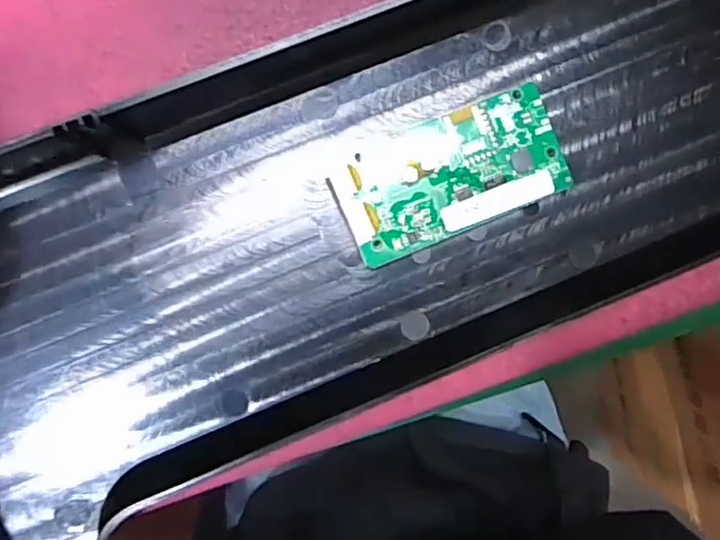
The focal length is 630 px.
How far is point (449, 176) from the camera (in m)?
0.259
